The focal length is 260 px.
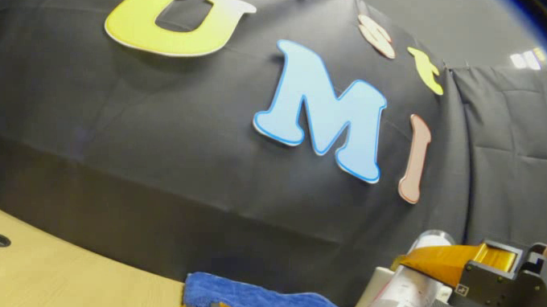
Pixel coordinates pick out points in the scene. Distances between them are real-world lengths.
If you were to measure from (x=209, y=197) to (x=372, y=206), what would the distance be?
42.6 centimetres

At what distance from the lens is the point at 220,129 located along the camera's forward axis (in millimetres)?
512

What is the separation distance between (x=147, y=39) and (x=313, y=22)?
511 millimetres

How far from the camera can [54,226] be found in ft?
1.151

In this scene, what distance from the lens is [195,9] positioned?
0.558 m

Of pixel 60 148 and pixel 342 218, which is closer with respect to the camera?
pixel 60 148

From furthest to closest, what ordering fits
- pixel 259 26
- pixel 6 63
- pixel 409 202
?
1. pixel 409 202
2. pixel 259 26
3. pixel 6 63

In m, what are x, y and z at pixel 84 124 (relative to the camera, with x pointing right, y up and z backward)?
(-0.354, 0.080, -0.396)

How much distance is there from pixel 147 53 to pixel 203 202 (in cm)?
38.2

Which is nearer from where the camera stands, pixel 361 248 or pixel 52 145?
pixel 52 145

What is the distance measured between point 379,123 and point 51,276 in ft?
2.718

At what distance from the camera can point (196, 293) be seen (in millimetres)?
339

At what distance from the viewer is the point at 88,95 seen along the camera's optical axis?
404 millimetres

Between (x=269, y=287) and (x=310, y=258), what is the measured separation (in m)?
0.121

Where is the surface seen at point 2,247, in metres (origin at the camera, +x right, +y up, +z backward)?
(-0.388, -0.143, -0.191)

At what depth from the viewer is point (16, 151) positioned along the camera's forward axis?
1.065 ft

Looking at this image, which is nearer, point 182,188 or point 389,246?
point 182,188

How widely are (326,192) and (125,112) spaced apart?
47.7 centimetres

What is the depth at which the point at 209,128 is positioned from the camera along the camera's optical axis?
0.503m

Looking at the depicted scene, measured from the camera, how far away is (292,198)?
550 millimetres

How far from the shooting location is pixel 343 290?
579 millimetres

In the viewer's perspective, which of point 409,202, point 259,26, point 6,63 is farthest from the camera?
point 409,202

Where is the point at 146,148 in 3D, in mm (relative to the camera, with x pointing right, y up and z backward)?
(-237, 17, -445)
